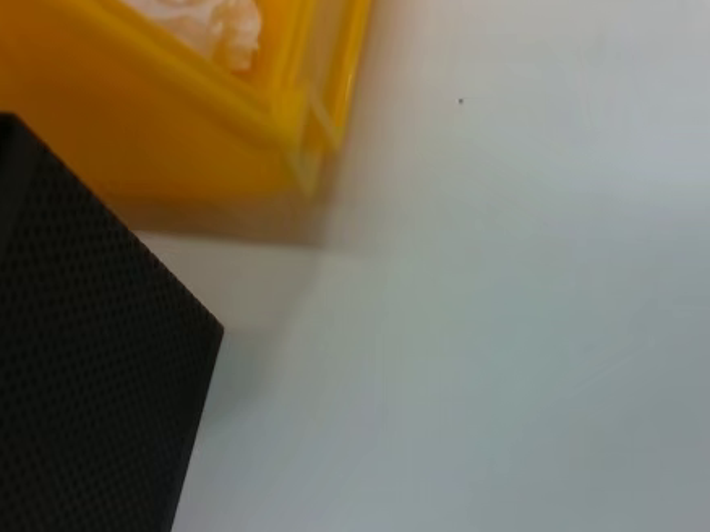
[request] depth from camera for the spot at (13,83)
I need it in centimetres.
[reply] I'd estimate 22.2 centimetres.
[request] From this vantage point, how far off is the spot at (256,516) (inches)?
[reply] Close to 9.7 inches.
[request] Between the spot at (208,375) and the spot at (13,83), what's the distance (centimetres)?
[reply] Roughly 8.7 centimetres.
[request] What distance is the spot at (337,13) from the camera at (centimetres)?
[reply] Estimated at 25.1 centimetres.
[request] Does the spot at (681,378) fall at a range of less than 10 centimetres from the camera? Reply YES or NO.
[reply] NO
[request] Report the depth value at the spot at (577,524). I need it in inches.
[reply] Maybe 9.0 inches.
